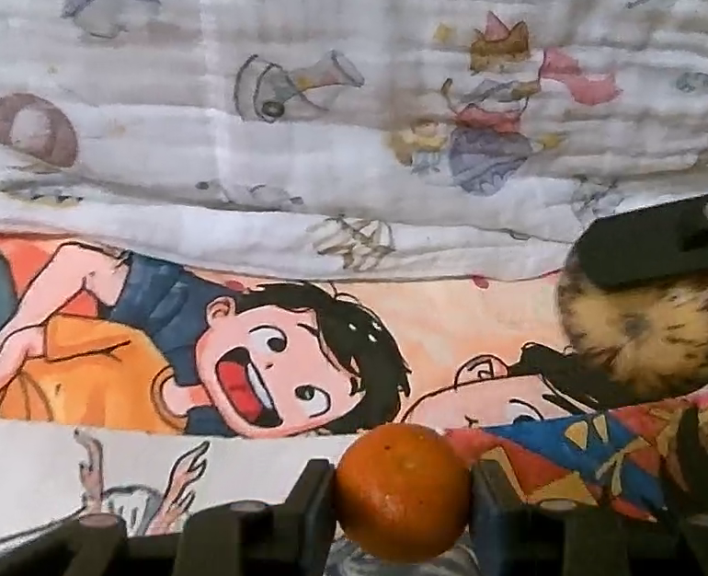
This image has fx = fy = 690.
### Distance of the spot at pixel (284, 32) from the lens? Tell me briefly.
227 mm from the camera.

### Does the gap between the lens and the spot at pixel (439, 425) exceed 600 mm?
no

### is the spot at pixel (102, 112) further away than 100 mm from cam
yes

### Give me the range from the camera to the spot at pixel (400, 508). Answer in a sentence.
Its depth is about 139 mm.

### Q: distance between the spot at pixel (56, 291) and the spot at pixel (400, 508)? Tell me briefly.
Roughly 173 mm.

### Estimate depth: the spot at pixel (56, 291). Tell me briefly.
248 mm.

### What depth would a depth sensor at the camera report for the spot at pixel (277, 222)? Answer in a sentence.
Its depth is about 270 mm.

